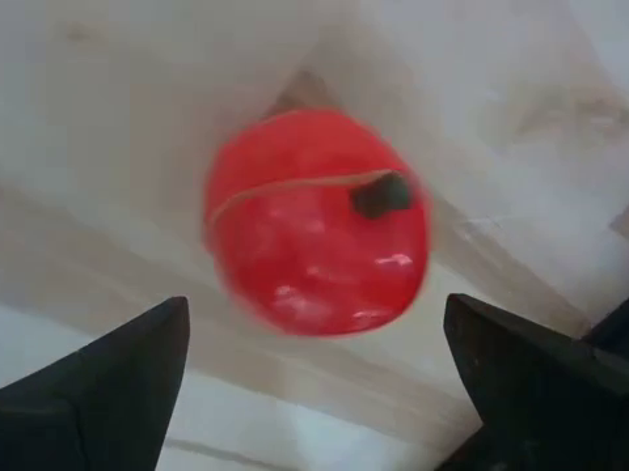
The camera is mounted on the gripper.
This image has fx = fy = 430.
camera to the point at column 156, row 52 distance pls Approximately 4 inches.
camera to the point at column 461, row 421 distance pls Approximately 10 inches.
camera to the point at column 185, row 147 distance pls Approximately 5 inches.
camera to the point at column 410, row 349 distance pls Approximately 8 inches.
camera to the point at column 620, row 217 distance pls Approximately 8 inches.
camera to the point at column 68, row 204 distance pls Approximately 5 inches.
